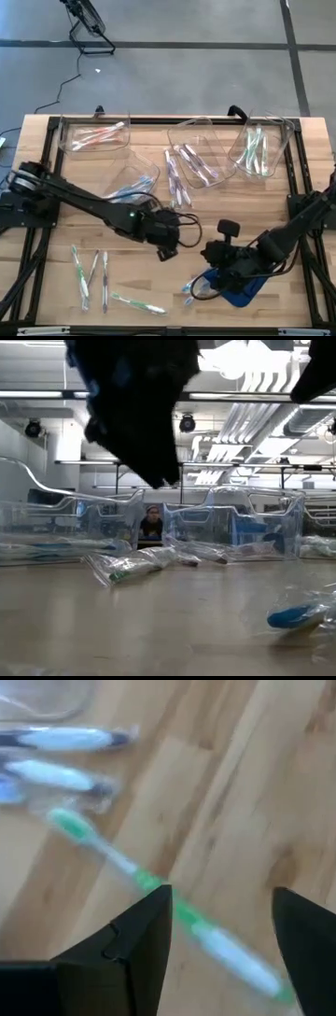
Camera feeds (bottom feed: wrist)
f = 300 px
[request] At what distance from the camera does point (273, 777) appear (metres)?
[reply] Depth: 0.201 metres.
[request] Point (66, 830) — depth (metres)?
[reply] Roughly 0.203 metres.
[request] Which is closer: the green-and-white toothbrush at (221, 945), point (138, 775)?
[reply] That would be the green-and-white toothbrush at (221, 945).
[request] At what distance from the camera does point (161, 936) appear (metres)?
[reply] Point (161, 936) sits about 0.087 metres away.
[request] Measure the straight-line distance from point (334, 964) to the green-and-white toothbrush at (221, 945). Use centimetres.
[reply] Somewhere around 12.3 centimetres.
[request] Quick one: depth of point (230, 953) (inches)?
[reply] About 7.0 inches from the camera.
